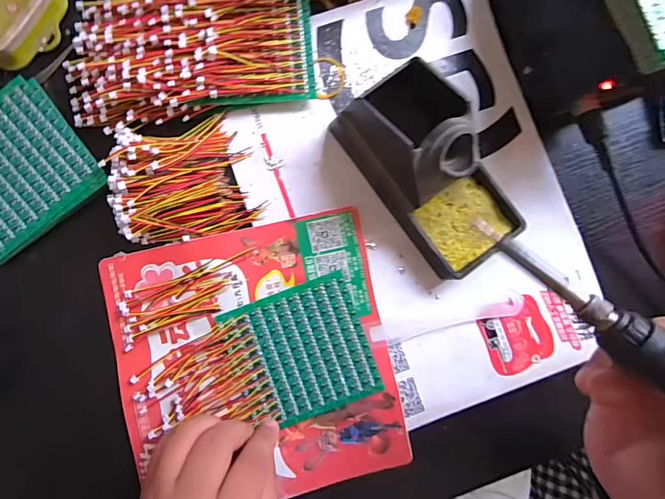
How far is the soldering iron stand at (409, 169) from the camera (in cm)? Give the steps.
Opposite edges: (374, 86), (494, 251)
True size ≈ 14.4 cm
Size in the image = √((494 - 374)² + (251 - 86)²) = 204 px
Focal length ≈ 420 px
Depth = focal length · true size / size in the image = 420 · 14.4 / 204 = 29.6 cm
